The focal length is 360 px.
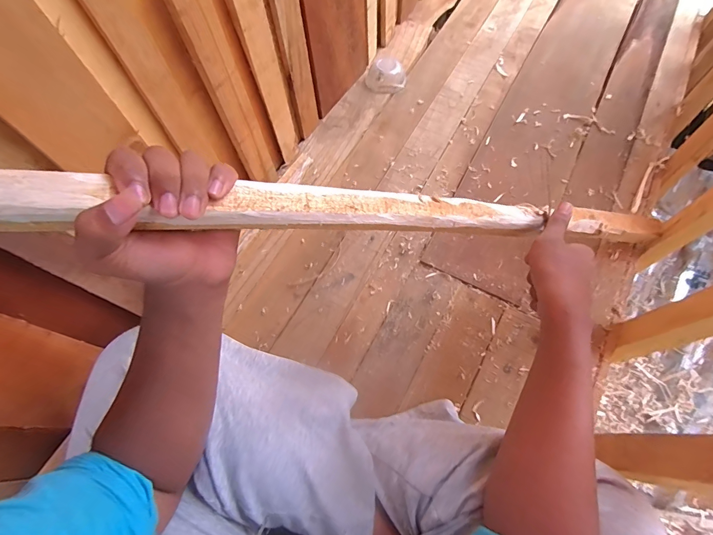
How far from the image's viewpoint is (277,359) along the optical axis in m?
0.49

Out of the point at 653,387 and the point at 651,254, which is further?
the point at 653,387

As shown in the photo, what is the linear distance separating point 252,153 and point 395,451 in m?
0.53

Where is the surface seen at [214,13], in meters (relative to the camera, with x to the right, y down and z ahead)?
(-0.185, -0.332, 0.467)

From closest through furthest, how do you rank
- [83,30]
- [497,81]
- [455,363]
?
[83,30], [455,363], [497,81]

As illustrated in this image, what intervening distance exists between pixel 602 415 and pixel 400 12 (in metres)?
1.23

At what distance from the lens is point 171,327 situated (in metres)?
0.29

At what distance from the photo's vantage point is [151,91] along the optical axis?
436 millimetres

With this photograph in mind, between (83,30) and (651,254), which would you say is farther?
(651,254)

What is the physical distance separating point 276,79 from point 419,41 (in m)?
0.51

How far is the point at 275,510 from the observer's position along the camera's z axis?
39.7 cm

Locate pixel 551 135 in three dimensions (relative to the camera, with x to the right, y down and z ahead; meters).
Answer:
(0.421, -0.285, 0.770)

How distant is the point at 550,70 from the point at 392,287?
0.68m

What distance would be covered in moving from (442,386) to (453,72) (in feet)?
2.42

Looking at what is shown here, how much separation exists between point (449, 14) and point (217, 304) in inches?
41.82

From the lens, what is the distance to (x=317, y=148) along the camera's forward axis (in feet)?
2.60

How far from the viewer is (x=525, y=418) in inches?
13.81

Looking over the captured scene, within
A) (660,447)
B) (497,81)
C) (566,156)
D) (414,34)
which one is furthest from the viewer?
(414,34)

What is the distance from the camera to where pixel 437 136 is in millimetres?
792

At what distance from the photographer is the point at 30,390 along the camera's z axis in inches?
17.48

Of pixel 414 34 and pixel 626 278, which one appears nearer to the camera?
pixel 626 278

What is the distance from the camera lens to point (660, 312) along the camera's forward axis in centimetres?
52.6

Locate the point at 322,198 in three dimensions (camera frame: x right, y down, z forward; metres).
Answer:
(-0.027, -0.055, 0.284)
